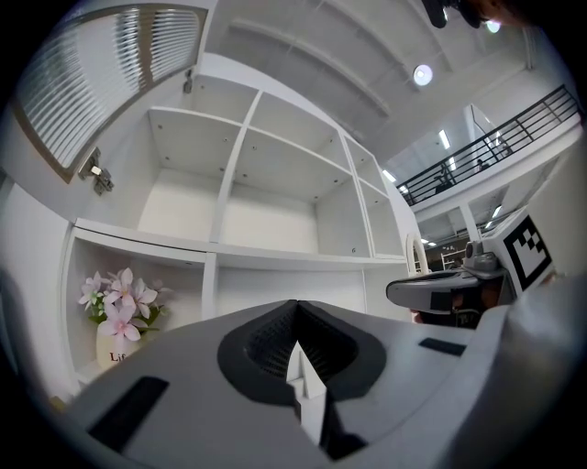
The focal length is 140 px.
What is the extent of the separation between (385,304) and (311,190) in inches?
24.97

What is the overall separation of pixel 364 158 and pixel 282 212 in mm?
615

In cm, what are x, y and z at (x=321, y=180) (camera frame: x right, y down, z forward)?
(9.8, -20.0, 50.5)

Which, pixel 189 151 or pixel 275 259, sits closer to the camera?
pixel 275 259

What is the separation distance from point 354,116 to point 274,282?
17.853 feet

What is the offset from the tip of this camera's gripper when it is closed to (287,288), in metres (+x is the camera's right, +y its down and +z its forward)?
(-0.038, 0.144, 0.363)

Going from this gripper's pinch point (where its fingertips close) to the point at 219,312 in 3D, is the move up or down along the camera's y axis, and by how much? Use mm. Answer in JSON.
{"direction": "down", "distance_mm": 182}

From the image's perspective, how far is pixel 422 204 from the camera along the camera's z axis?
9.451ft

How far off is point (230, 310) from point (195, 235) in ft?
0.82

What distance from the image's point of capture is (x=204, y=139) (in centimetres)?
30.3

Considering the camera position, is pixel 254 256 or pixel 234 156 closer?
pixel 254 256

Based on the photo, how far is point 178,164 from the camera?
1.192 feet

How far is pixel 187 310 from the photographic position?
29.7 cm

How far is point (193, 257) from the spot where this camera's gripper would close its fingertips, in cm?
16.7

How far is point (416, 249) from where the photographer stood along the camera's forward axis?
1.34 metres

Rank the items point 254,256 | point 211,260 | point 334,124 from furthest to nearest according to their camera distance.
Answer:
point 334,124 → point 254,256 → point 211,260

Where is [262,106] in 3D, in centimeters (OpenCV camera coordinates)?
(-14.0, -53.8, 45.8)

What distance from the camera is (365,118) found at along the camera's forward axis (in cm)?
353.2

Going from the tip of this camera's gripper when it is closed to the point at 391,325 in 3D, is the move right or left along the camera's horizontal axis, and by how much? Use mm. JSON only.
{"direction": "right", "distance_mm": 40}

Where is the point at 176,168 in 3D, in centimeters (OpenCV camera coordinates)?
(-42.4, -23.2, 37.5)

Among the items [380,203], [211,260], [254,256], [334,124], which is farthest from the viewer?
[334,124]

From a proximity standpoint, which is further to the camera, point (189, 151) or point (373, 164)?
point (373, 164)

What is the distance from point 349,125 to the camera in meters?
3.89

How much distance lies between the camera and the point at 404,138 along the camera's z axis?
3440 mm

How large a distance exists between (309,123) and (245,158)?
39.2 centimetres

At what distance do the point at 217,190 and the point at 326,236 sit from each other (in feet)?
1.50

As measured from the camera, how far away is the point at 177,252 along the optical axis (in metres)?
0.16
